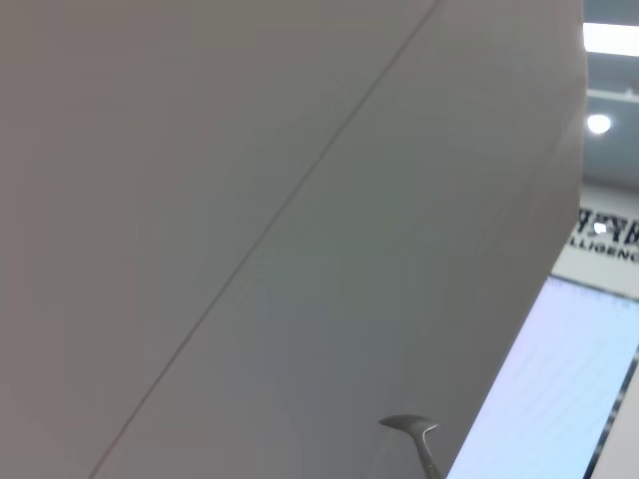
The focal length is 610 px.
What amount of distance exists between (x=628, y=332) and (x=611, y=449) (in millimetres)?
258

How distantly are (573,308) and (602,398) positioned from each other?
0.721 ft

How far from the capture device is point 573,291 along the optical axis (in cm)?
140.4

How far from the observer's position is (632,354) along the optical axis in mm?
1261

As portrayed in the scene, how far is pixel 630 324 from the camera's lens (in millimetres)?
1303

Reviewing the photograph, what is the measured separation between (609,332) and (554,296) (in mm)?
146

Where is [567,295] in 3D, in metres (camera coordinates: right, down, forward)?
(0.583, 0.123, 1.403)

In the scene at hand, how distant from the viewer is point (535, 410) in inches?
50.33

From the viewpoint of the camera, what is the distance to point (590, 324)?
1.336 m

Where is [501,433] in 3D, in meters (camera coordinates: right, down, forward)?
(0.394, 0.401, 1.282)

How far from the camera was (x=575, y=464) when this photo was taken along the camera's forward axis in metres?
1.179

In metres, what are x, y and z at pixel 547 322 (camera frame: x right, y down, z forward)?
(0.530, 0.183, 1.383)

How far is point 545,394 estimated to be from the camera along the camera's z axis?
1.288m

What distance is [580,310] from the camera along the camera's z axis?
53.77 inches

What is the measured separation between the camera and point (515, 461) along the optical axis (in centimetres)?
123.3
